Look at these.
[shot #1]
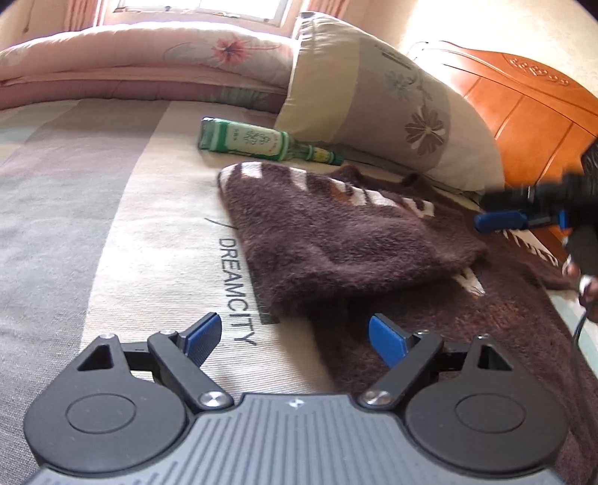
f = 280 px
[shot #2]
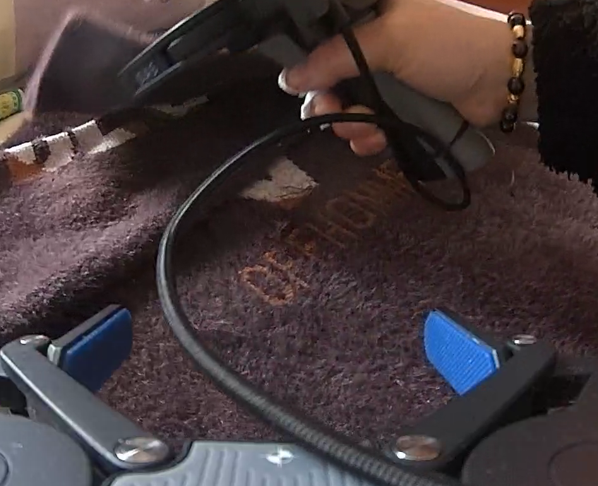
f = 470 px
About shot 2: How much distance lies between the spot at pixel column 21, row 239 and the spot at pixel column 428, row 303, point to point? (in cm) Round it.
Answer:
About 23 cm
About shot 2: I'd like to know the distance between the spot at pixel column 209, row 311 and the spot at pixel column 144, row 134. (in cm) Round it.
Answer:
About 17 cm
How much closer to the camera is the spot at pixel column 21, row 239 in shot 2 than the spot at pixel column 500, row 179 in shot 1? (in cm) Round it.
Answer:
34 cm
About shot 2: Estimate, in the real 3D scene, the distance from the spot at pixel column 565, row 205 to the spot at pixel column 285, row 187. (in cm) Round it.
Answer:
About 20 cm
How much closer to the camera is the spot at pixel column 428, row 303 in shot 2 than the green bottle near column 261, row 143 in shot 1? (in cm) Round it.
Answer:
14 cm
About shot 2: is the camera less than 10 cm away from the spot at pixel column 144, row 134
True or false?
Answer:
False
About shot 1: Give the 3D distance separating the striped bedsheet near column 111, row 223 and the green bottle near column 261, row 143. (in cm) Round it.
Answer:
About 24 cm
